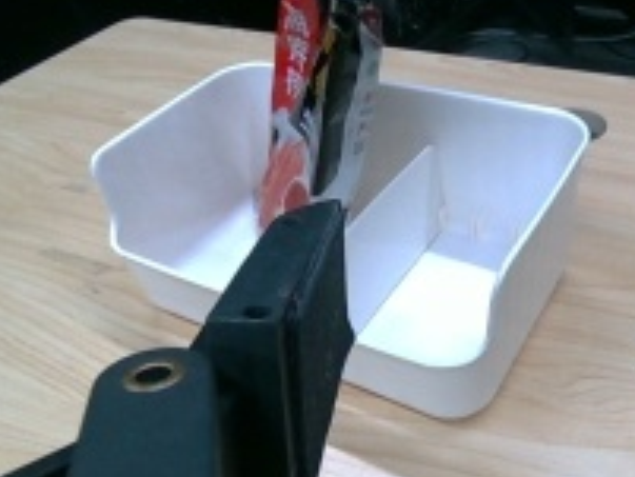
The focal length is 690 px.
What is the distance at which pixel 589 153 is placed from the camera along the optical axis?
1.471ft

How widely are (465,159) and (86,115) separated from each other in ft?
1.279

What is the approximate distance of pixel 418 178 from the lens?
0.372 metres

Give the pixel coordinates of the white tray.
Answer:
(529, 232)

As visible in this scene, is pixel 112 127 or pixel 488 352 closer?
pixel 488 352

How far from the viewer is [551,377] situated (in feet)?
1.037

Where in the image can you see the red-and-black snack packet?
(317,55)

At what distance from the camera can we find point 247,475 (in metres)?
0.080

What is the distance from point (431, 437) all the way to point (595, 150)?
0.826 feet

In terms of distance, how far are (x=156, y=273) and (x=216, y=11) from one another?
142.5 centimetres

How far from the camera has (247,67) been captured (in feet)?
1.434

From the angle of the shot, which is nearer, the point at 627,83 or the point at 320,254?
the point at 320,254

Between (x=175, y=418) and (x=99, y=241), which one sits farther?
(x=99, y=241)

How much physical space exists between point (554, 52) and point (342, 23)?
6.082 ft

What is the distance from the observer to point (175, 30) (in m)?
0.770

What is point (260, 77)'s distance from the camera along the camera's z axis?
438 mm

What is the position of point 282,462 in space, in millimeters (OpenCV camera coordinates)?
(-4, 25, 78)

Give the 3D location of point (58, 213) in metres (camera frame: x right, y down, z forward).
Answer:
(-0.178, -0.018, 0.521)

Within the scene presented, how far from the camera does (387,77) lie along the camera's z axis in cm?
59.4
